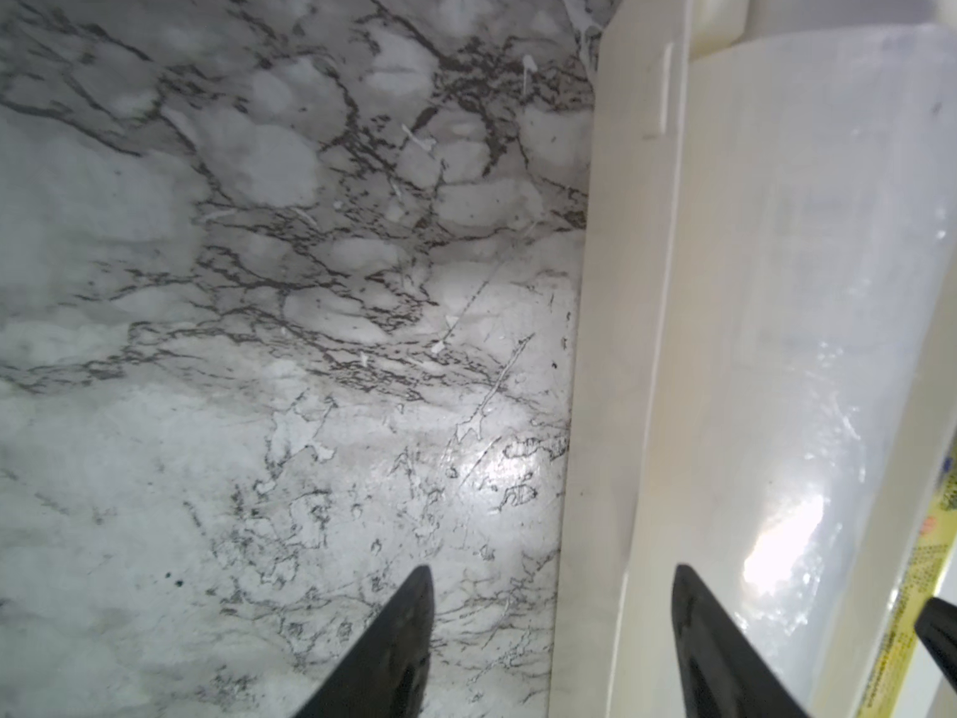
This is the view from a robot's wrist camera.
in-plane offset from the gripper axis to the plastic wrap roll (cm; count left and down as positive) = (-6.6, -8.7)
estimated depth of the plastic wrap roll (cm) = 9.4
